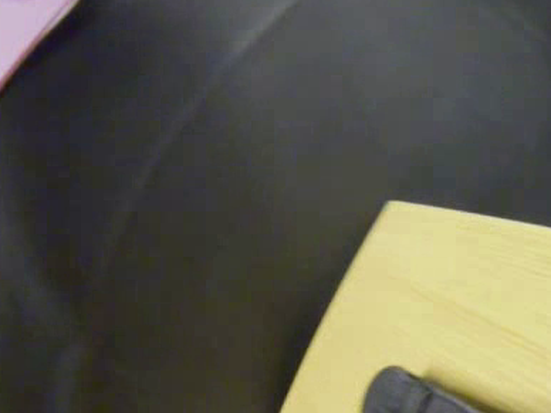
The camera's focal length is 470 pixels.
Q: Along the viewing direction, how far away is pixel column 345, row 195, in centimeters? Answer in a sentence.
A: Relative to the camera, pixel column 345, row 195 sits at a depth of 42.2 cm.
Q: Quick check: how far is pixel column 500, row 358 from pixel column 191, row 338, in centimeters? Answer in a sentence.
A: The distance of pixel column 500, row 358 from pixel column 191, row 338 is about 27.5 cm.
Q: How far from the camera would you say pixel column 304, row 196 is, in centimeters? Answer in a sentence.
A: Seen from the camera, pixel column 304, row 196 lies at a depth of 41.2 cm.
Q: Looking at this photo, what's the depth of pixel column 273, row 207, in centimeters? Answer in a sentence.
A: The camera is separated from pixel column 273, row 207 by 40.4 cm.
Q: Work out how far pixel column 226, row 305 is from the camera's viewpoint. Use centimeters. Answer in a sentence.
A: In camera coordinates, pixel column 226, row 305 has a depth of 39.9 cm.
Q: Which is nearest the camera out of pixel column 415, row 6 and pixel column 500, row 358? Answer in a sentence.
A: Comparing pixel column 415, row 6 with pixel column 500, row 358, the nearer to the camera is pixel column 500, row 358.
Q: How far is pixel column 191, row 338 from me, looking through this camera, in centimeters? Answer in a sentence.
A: Looking through the camera, pixel column 191, row 338 is about 39.2 cm away.
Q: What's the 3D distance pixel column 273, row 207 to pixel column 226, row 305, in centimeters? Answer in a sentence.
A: The distance from pixel column 273, row 207 to pixel column 226, row 305 is 10.2 cm.
